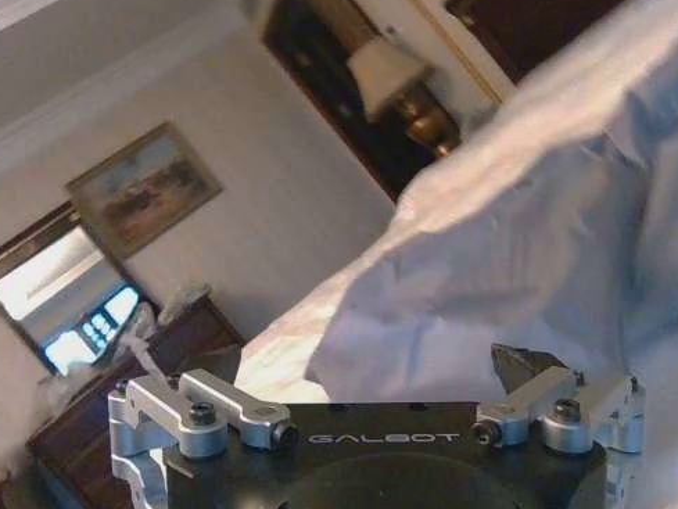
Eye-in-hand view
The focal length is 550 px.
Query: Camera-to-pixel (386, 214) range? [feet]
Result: Approximately 13.8 ft
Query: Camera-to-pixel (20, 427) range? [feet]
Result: Approximately 10.7 ft
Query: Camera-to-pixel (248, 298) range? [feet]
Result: Approximately 12.4 ft
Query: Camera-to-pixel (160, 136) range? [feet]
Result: Approximately 12.4 ft
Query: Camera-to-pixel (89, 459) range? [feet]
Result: Approximately 9.5 ft
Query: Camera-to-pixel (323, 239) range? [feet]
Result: Approximately 13.2 ft
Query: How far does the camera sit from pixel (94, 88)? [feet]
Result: Approximately 12.1 ft
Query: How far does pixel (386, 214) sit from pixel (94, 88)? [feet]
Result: Approximately 7.4 ft
